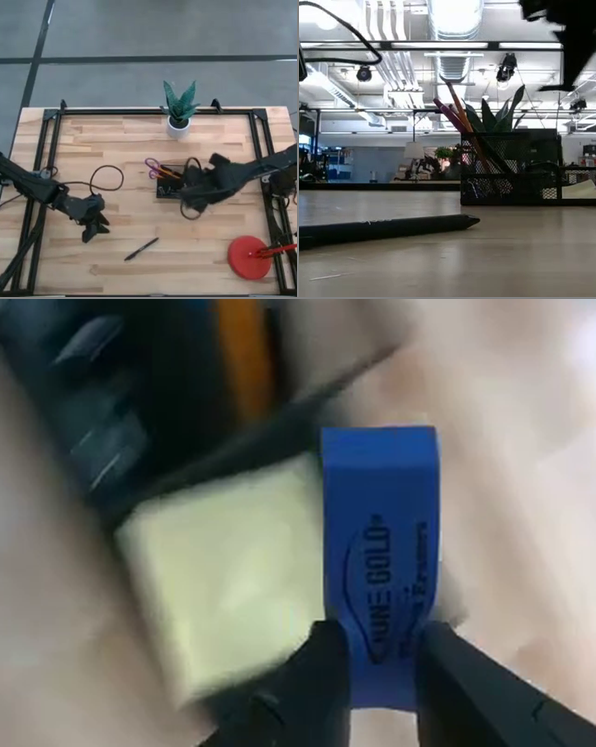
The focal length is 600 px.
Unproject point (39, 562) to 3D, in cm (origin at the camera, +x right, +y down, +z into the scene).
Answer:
(-10.0, 1.5, 24.1)

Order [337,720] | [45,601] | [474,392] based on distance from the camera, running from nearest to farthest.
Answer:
[337,720], [45,601], [474,392]

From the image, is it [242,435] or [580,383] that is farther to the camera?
[580,383]

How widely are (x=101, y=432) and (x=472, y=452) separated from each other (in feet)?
0.583

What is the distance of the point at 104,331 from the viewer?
0.237 meters

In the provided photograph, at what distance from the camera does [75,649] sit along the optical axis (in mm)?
244

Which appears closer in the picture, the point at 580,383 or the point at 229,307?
the point at 229,307

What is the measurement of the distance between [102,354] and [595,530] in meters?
0.267

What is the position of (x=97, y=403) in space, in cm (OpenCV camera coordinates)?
(-7.7, -4.6, 24.1)

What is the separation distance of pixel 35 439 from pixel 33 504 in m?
0.025

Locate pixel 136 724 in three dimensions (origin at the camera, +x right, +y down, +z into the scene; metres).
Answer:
(-0.067, 0.083, 0.250)

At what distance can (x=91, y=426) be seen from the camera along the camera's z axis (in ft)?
0.790

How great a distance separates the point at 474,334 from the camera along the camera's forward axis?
1.010 ft

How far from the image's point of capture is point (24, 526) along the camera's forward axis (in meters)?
0.240

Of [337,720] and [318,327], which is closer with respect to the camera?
[337,720]

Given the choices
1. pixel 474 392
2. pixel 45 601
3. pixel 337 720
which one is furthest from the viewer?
pixel 474 392

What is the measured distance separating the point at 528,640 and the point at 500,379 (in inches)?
5.44

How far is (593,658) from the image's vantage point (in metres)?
0.326

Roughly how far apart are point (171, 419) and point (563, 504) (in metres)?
0.212

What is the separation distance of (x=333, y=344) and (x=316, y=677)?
228mm

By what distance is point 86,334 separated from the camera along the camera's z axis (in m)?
0.236

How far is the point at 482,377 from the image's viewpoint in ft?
1.011

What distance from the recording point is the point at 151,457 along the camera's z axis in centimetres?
24.6
